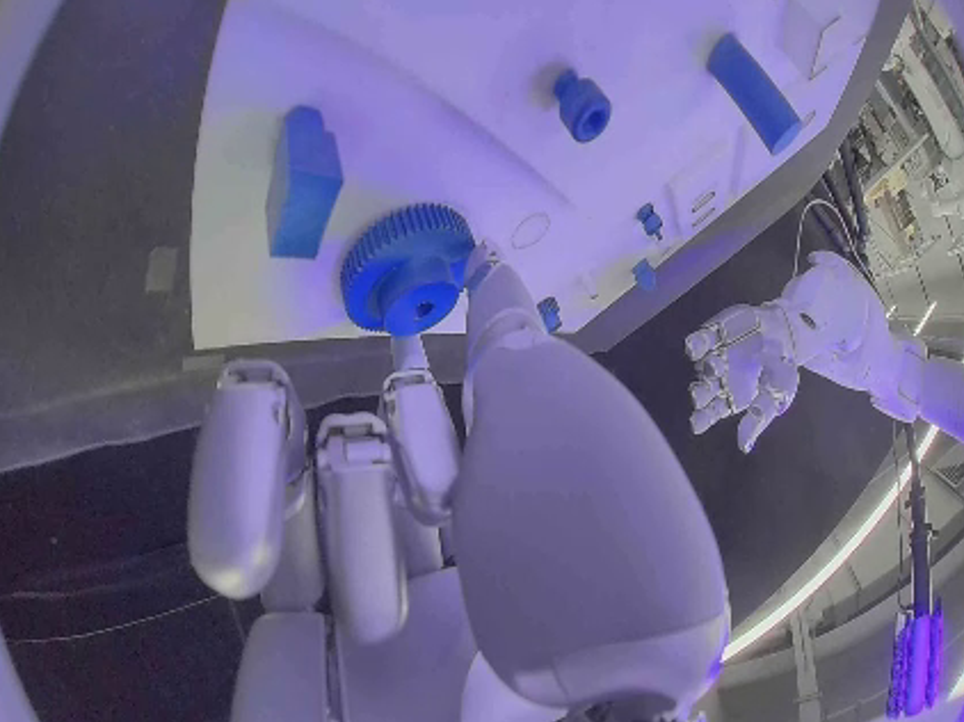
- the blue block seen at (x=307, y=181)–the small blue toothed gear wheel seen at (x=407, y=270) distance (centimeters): 5.9
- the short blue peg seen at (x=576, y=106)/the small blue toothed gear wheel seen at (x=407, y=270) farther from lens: small blue toothed gear wheel
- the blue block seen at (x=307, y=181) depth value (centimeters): 5.0
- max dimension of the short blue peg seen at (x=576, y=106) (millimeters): 18
